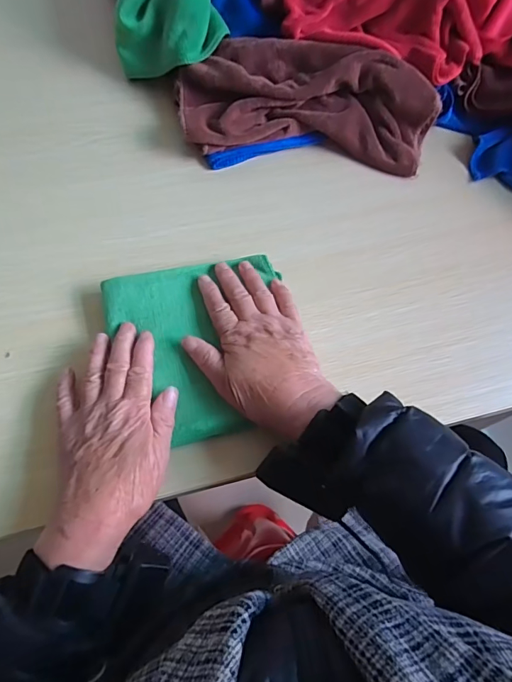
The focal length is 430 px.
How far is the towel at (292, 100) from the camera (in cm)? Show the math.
Edge pixels: (175, 86), (438, 115)
Physical span ≈ 31.2 cm
Apparent span = √((438 - 175)² + (115 - 86)²) = 265 px
Distance = focal length · physical span / apparent span = 430 · 31.2 / 265 = 50.6 cm
